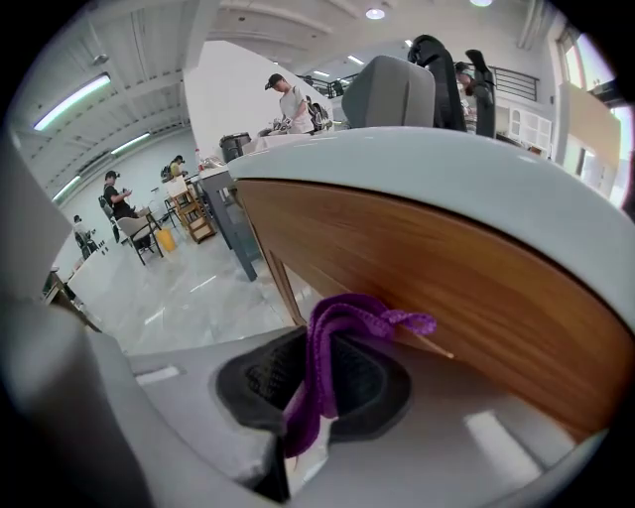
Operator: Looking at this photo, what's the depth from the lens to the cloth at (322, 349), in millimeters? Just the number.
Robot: 94
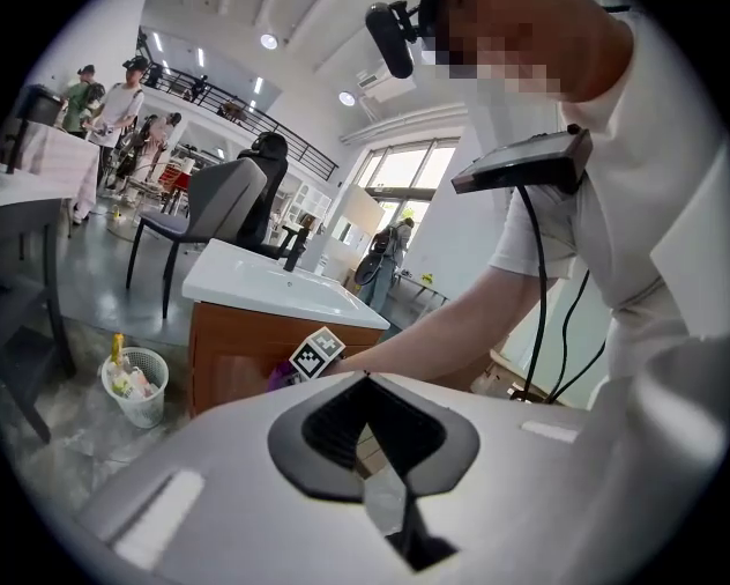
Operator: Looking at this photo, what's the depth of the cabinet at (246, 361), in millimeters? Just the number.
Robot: 356
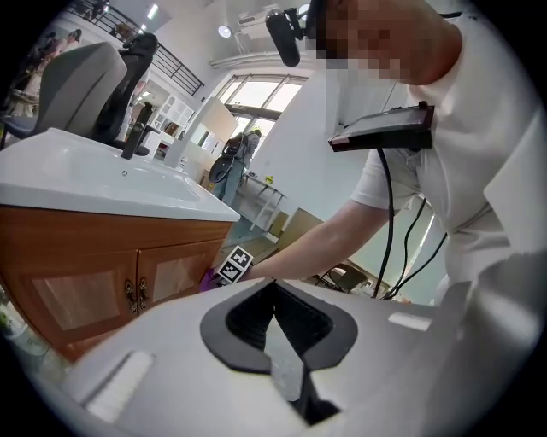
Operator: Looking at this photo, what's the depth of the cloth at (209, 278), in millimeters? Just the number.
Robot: 416
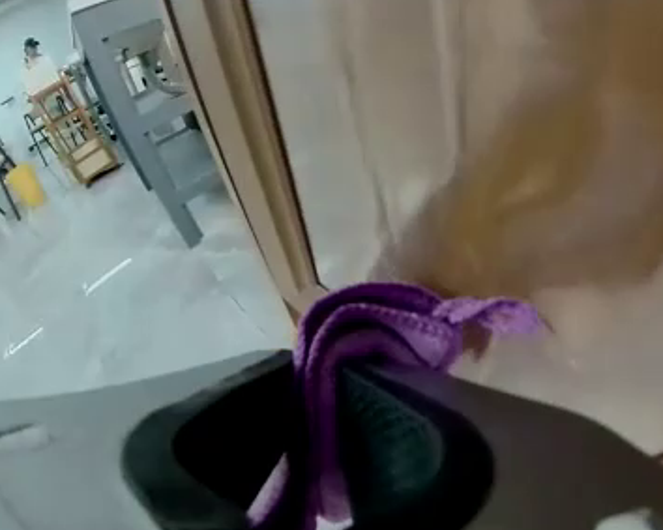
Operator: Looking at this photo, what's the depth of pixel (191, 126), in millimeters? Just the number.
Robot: 1219
